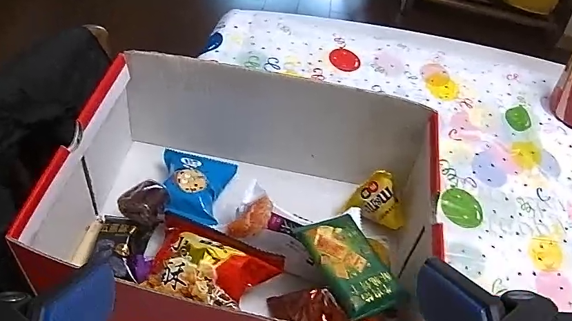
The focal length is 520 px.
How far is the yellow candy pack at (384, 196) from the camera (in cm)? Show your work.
Real size ≈ 4.1 cm
Opposite edges: (371, 221), (393, 181)
Apparent size = √((393 − 371)² + (221 − 181)²) = 46 px
Distance from the camera = focal length × real size / apparent size = 520 × 4.1 / 46 = 46.3 cm
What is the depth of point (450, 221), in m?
0.469
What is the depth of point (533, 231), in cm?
46.6
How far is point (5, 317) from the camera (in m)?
0.083
